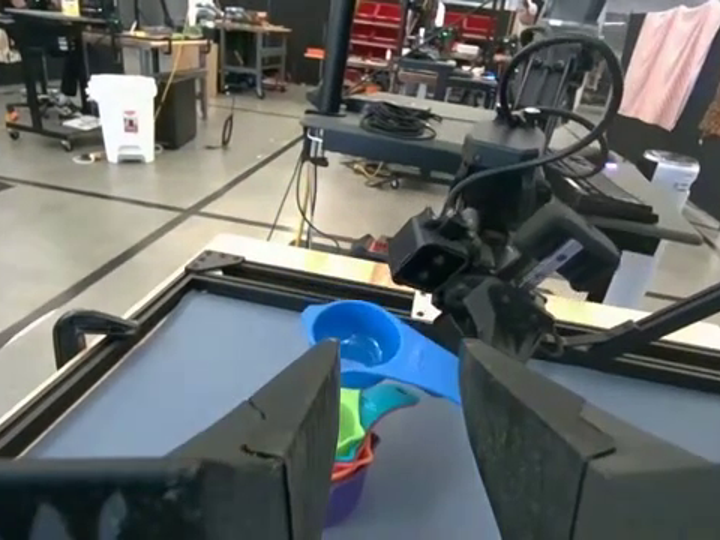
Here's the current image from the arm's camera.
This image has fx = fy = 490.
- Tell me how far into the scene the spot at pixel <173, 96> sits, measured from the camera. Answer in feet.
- 12.9 feet
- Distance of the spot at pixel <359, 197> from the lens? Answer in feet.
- 11.6 feet
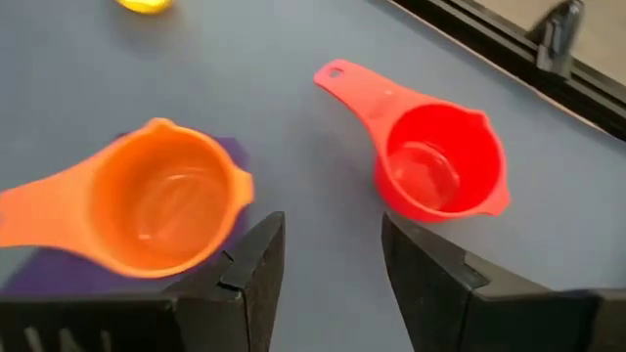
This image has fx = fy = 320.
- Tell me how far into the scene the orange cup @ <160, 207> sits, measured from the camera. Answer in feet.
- 0.6 feet
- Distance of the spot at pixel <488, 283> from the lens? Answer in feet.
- 0.2 feet
